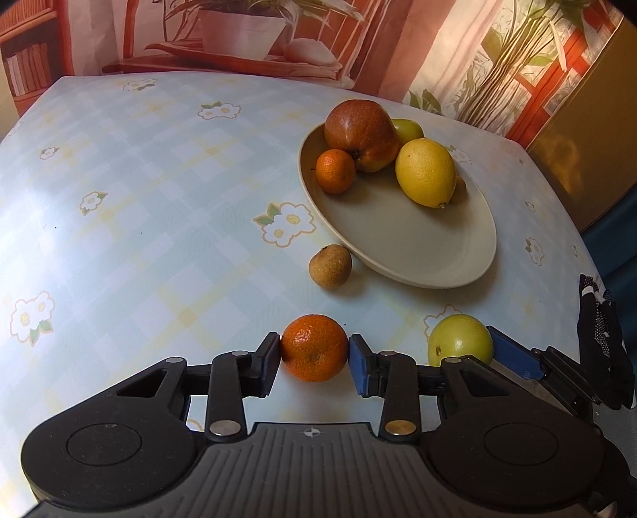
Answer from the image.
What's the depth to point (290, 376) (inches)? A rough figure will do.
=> 7
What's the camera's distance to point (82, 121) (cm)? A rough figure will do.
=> 23
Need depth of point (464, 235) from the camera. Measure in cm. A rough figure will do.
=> 26
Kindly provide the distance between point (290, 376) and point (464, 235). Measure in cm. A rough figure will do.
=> 21
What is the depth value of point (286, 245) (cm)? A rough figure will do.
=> 21
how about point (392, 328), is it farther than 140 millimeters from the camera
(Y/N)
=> Y.
